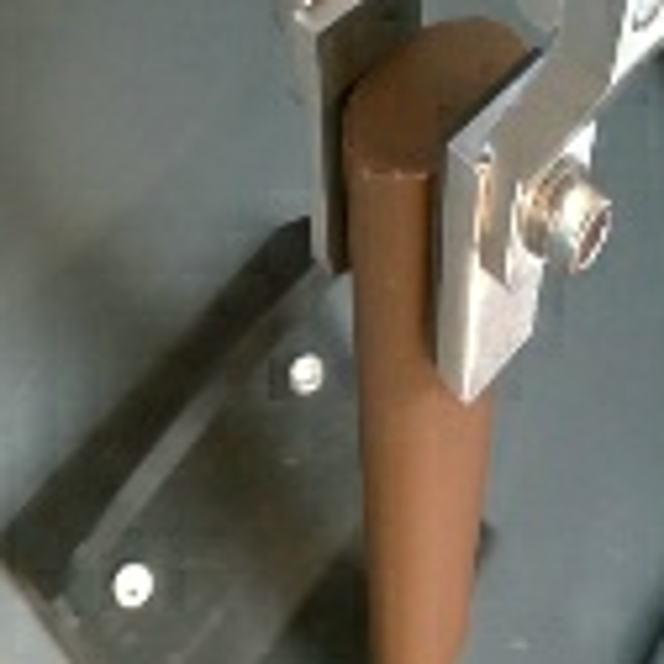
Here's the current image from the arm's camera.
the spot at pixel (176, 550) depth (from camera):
25.3 centimeters.
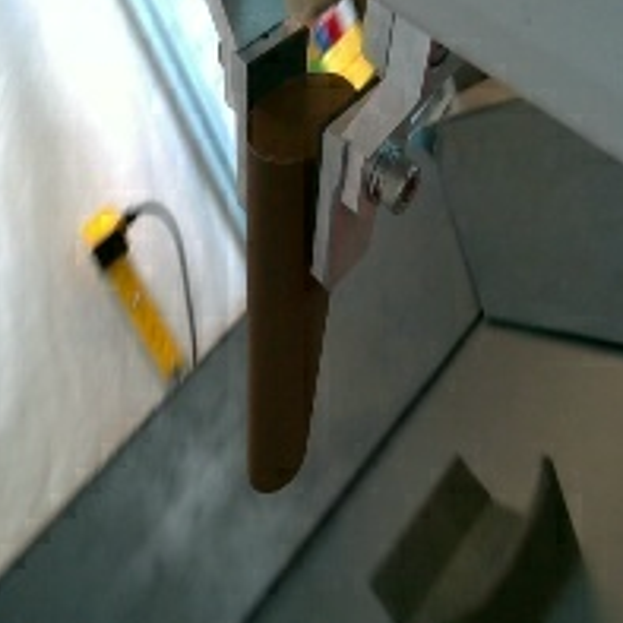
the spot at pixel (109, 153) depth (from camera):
61.3 centimeters.
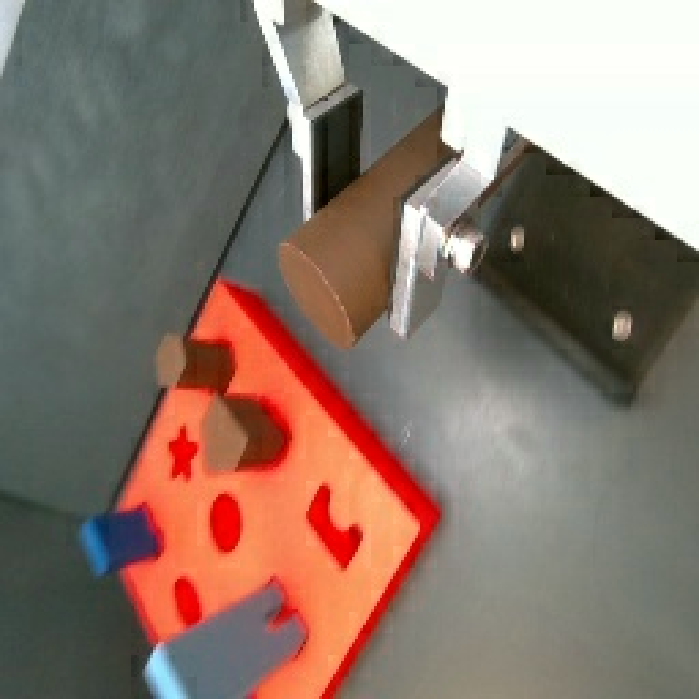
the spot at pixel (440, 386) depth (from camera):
32.2 centimeters.
